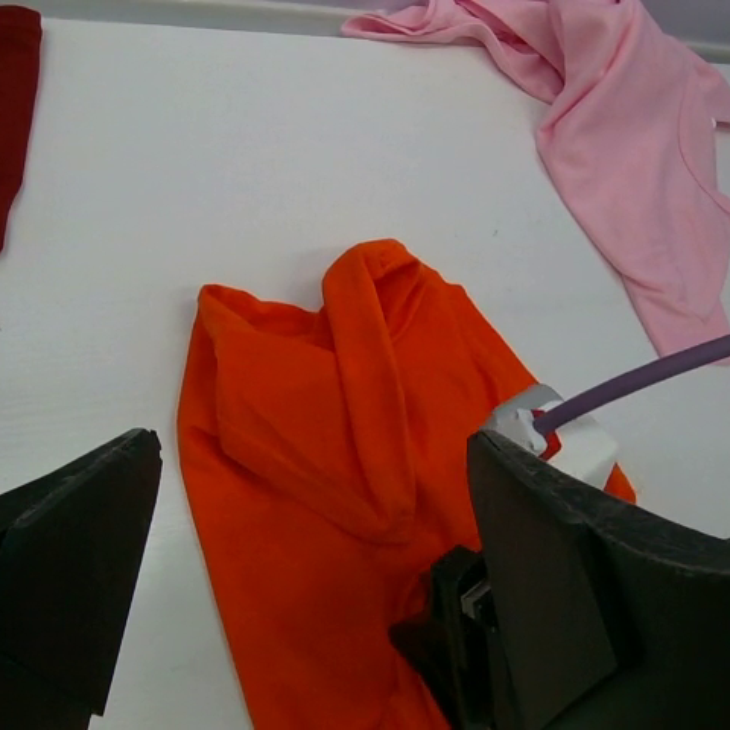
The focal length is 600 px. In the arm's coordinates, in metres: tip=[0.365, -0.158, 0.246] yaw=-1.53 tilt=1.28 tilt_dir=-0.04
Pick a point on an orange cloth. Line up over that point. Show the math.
Orange cloth: at (327, 418)
Where the gripper would land: (233, 536)
Offset right in the picture: about 0.051 m
Offset up in the picture: about 0.070 m
Picture right, in the arm's axes = (cos(yaw), sin(yaw)) = (cos(-1.53), sin(-1.53)) = (0.041, -0.999)
Picture up, in the arm's axes = (-sin(yaw), cos(yaw)) = (0.999, 0.041)
Move = offset right * picture right + offset up * picture up = 0.051 * (0.041, -0.999) + 0.070 * (0.999, 0.041) = (0.072, -0.048) m
Target = tip + move = (0.365, -0.158) + (0.072, -0.048) = (0.437, -0.206) m
Length of the move = sqrt(0.072^2 + (-0.048)^2) = 0.087 m
Already lined up (within 0.02 m)? 0.087 >= 0.02, so no
